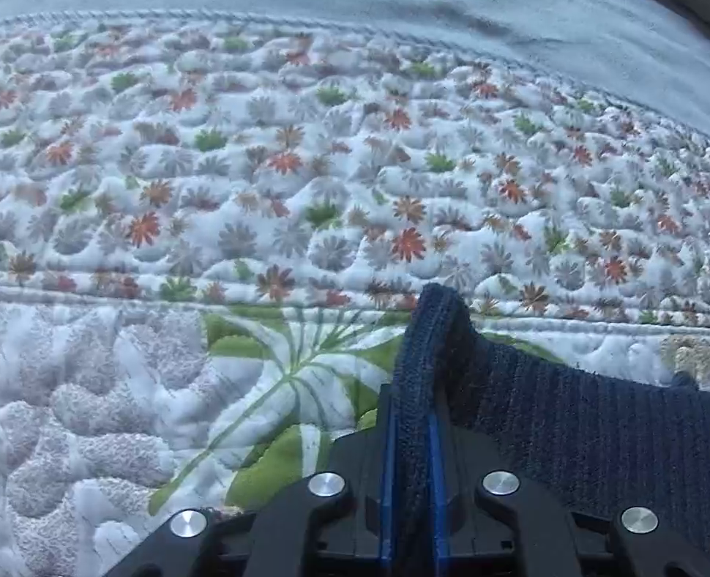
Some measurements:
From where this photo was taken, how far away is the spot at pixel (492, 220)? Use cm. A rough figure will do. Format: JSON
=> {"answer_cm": 18}
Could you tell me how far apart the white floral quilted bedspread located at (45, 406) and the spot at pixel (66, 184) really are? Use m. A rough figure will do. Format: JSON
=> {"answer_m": 0.09}
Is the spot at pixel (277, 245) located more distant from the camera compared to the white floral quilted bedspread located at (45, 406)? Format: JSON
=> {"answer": true}
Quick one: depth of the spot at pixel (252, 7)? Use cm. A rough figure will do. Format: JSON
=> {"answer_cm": 21}
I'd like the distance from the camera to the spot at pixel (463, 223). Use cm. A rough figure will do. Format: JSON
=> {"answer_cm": 18}
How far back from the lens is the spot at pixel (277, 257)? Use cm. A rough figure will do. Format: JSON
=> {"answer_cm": 16}
